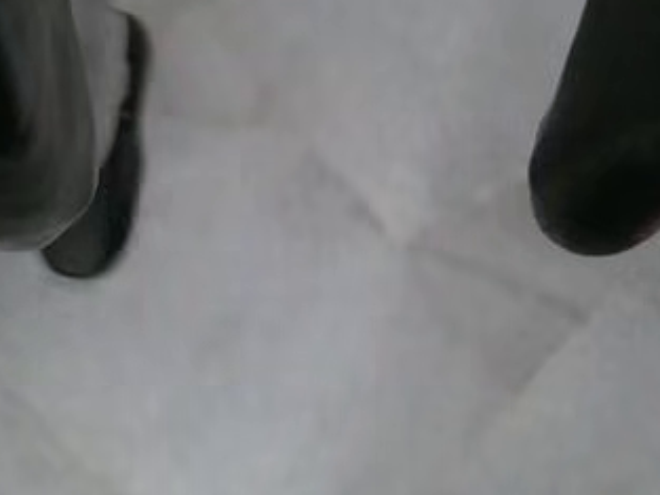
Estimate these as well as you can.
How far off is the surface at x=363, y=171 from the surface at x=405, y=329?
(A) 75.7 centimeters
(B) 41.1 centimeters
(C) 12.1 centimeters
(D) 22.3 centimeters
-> (C)
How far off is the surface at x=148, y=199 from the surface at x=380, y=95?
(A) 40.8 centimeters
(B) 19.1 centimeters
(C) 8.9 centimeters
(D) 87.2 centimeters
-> (B)
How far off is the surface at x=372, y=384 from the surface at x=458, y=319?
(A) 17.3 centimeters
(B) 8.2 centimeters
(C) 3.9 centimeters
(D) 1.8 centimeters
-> (B)
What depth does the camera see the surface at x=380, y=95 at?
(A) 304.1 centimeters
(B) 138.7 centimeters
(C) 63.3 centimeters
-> (C)
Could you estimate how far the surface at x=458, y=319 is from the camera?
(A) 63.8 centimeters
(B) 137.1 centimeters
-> (A)
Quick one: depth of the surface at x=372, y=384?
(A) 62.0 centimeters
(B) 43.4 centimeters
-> (A)
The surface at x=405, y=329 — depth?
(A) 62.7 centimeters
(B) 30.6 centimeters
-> (A)
